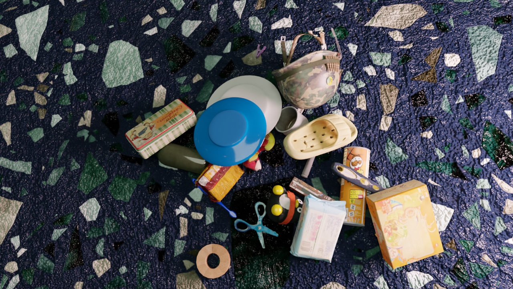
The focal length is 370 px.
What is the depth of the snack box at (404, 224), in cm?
98.2
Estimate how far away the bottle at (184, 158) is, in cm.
112.3
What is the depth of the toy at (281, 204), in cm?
104.1
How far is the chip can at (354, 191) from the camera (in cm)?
104.6
